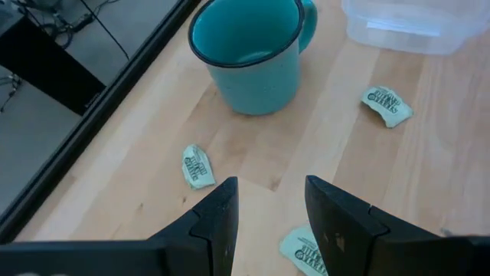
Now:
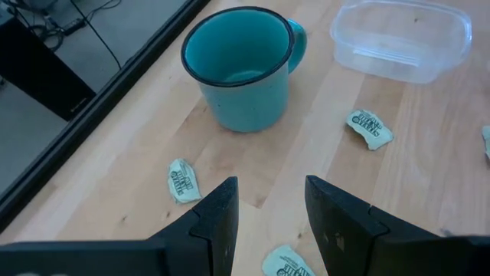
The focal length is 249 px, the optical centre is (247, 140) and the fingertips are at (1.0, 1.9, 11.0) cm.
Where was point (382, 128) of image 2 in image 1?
[400, 104]
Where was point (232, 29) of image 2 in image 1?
[239, 8]
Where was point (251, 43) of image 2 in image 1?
[259, 22]
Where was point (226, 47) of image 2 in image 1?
[233, 27]
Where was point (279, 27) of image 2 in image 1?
[287, 4]
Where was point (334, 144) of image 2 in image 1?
[349, 123]
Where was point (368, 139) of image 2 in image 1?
[385, 116]
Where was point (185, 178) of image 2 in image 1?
[199, 164]
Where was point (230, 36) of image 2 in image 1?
[237, 16]
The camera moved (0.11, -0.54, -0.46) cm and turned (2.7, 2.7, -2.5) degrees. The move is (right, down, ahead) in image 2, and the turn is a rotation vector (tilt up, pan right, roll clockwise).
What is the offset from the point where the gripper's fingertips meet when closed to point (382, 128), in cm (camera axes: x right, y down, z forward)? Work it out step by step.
Match in image 1: (400, 104)
Lens distortion: small
Without the rotation = (400, 104) rotated by (-2.7, -2.7, 2.5) degrees = (385, 123)
Shift in y = 123 - 128 = -5 px, too small to triangulate
Depth by eye ≈ 27.2 cm
Right of the camera ≈ 14.9 cm
Down from the camera ≈ -1.3 cm
Offset = (right, down, depth) - fingertips = (14.9, -1.3, 27.2) - (1.0, 1.9, 11.0) = (13.9, -3.2, 16.2) cm
Between the fingers? no
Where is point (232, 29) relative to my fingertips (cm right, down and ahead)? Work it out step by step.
Match in image 1: (239, 8)
Lens distortion: small
Without the rotation = (239, 8) rotated by (-2.7, -2.7, 2.5) degrees = (233, 22)
Shift in y = 22 - 29 = -7 px, too small to triangulate
Depth by eye ≈ 28.2 cm
Right of the camera = (x - centre x) * depth / focal length = (232 - 247) * 28.2 / 249 = -1.7 cm
Down from the camera = (y - centre y) * depth / focal length = (29 - 140) * 28.2 / 249 = -12.6 cm
Offset = (right, down, depth) - fingertips = (-1.7, -12.6, 28.2) - (1.0, 1.9, 11.0) = (-2.7, -14.5, 17.2) cm
Between the fingers? no
